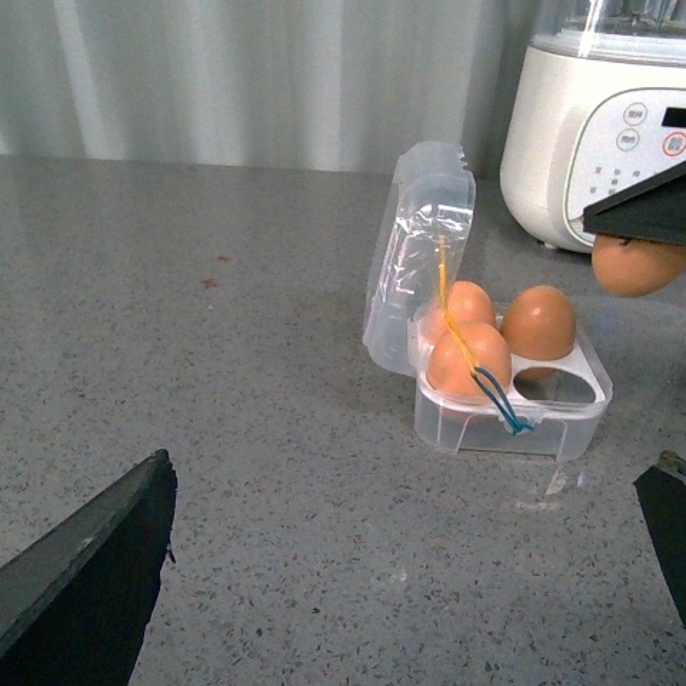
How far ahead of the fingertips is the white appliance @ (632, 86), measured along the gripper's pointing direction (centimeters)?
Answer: 39.2 centimeters
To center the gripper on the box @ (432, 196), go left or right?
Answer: Right
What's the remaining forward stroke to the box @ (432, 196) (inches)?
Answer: 6.4 inches
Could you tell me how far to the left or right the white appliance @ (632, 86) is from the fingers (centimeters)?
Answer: Right 20.0 centimeters
